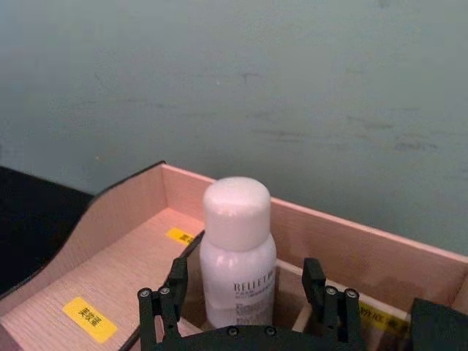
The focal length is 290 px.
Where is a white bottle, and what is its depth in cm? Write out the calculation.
Pixel: (238, 248)
Edge pixels: (200, 254), (275, 249)
Span in the image = √((275 − 200)² + (254 − 249)²) = 75 px
Actual span ≈ 4.1 cm
Depth = focal length × actual span / span in the image = 290 × 4.1 / 75 = 15.9 cm
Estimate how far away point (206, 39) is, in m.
0.298
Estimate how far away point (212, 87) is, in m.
0.321
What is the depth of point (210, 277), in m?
0.159
